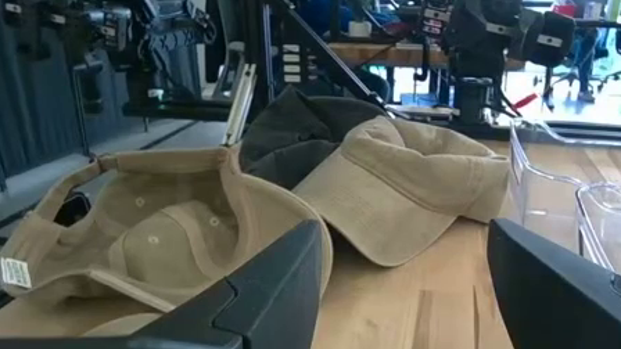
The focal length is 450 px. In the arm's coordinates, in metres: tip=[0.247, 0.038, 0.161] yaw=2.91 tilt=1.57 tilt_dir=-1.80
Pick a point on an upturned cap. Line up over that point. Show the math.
Upturned cap: at (153, 247)
Going straight down, the gripper lands: below the image
Error right in the image ~ -0.203 m
Error up in the image ~ 0.242 m
Image right, in the arm's axes = (cos(yaw), sin(yaw)) = (cos(2.91), sin(2.91)) = (-0.973, 0.230)
Image up, in the arm's axes = (-sin(yaw), cos(yaw)) = (-0.230, -0.973)
Move = error right * image right + error up * image up = -0.203 * (-0.973, 0.230) + 0.242 * (-0.230, -0.973) = (0.142, -0.282) m
Target = tip + move = (0.247, 0.038) + (0.142, -0.282) = (0.389, -0.244) m
Length of the move = sqrt(0.142**2 + (-0.282)**2) = 0.316 m
Lined up before the move (within 0.02 m)? 0.316 >= 0.02, so no
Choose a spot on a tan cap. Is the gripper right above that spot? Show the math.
Tan cap: at (416, 198)
Going straight down, the gripper lands: below the image
Error right in the image ~ 0.030 m
Error up in the image ~ 0.335 m
Image right, in the arm's axes = (cos(yaw), sin(yaw)) = (cos(2.91), sin(2.91)) = (-0.973, 0.230)
Image up, in the arm's axes = (-sin(yaw), cos(yaw)) = (-0.230, -0.973)
Move = error right * image right + error up * image up = 0.030 * (-0.973, 0.230) + 0.335 * (-0.230, -0.973) = (-0.106, -0.319) m
Target = tip + move = (0.247, 0.038) + (-0.106, -0.319) = (0.141, -0.281) m
Length of the move = sqrt((-0.106)**2 + (-0.319)**2) = 0.336 m
Lined up (within 0.02 m)? 0.336 >= 0.02, so no
